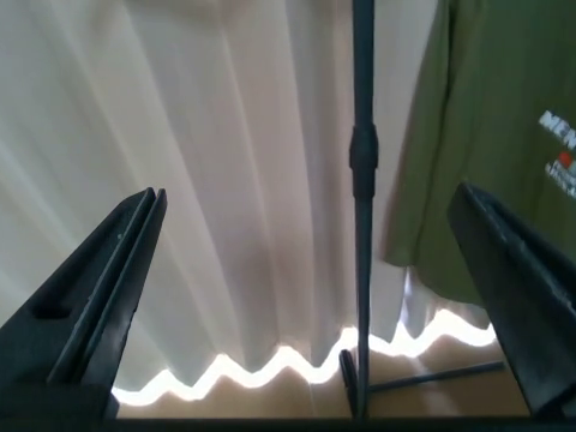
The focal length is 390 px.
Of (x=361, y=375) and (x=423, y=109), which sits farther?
(x=361, y=375)

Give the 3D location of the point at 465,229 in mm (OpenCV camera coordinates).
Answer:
(64, 5, 147)

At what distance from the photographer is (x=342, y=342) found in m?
1.148

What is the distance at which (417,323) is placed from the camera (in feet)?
3.398

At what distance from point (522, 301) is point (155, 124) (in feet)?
1.754

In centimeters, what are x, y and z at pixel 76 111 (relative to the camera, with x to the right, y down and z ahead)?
(-31.0, -15.3, 56.2)

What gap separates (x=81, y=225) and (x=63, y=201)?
0.184 ft

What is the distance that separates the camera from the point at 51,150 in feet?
1.907

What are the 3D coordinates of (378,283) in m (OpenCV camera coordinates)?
(0.206, 0.157, 0.925)

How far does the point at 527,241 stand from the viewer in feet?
0.394

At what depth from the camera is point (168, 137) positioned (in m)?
0.565

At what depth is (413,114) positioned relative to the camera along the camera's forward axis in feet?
1.980

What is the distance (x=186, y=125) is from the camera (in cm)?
56.5

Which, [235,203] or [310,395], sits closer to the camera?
[235,203]

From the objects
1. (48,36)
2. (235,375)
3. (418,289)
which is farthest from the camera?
(235,375)

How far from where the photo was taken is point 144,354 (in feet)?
3.404

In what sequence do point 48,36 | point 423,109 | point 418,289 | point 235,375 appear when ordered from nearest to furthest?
1. point 48,36
2. point 423,109
3. point 418,289
4. point 235,375

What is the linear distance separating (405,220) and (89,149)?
1.834 feet

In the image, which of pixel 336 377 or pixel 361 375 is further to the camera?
pixel 336 377

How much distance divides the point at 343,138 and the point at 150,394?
94.5 centimetres

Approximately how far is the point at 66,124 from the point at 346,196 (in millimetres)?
490

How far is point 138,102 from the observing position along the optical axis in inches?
21.08

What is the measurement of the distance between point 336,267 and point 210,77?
50.8 centimetres
